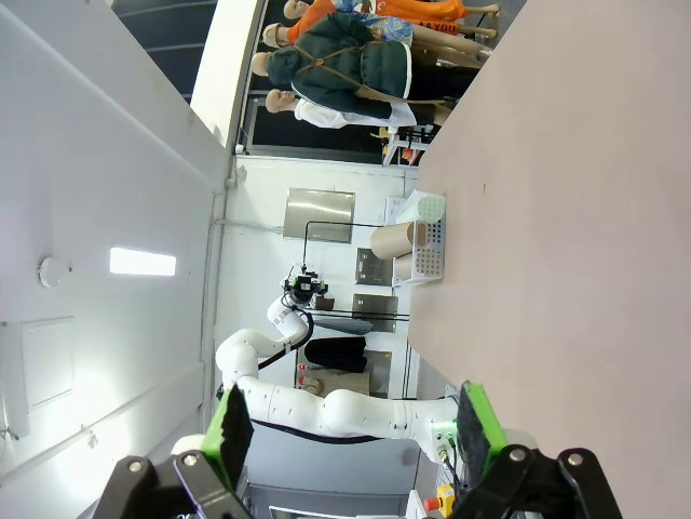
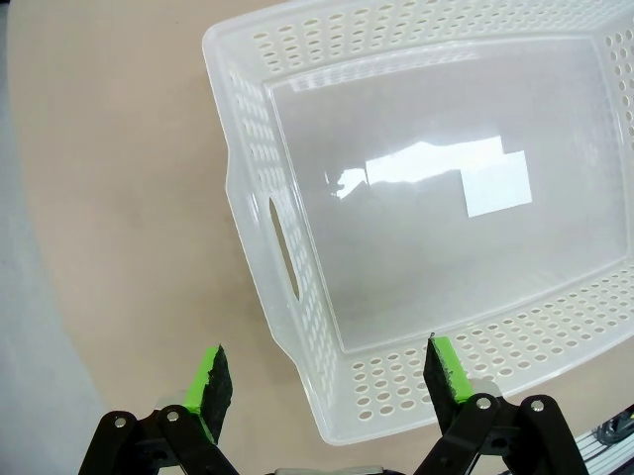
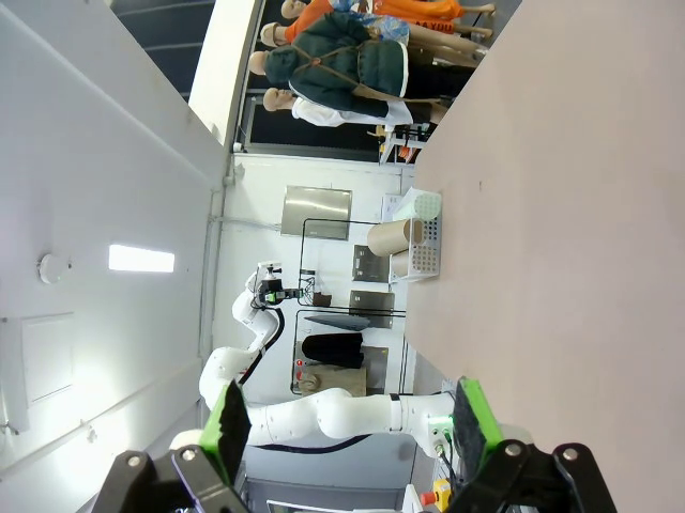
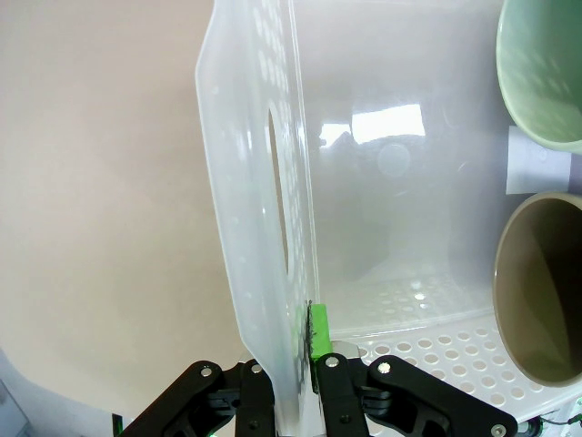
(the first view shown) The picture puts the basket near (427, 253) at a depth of 0.82 meters.
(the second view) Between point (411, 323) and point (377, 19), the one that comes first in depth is point (377, 19).
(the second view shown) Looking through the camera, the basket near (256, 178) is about 0.15 meters away.
